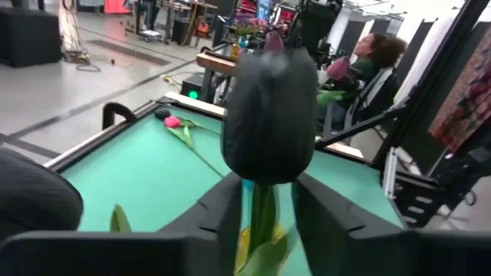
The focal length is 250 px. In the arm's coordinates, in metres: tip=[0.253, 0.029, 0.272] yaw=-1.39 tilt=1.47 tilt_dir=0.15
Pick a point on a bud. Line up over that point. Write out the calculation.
Bud: pixel (268, 115)
Spot straight below the gripper: (270, 183)
Offset right in the image ≈ -0.011 m
Offset up in the image ≈ -0.006 m, ignoring height (the point only appears above the landing spot because of the viewpoint)
Image right, in the arm's axes = (cos(yaw), sin(yaw)) = (cos(-1.39), sin(-1.39)) = (0.180, -0.984)
Image up, in the arm's axes = (-sin(yaw), cos(yaw)) = (0.984, 0.180)
Move = offset right × image right + offset up × image up = -0.011 × (0.180, -0.984) + (-0.006) × (0.984, 0.180) = (-0.008, 0.010) m
Goal = tip + move = (0.253, 0.029) + (-0.008, 0.010) = (0.245, 0.039) m
Distance to move = √((-0.008)² + 0.010²) = 0.013 m
Lined up before the move (within 0.02 m)? 0.013 < 0.02, so yes
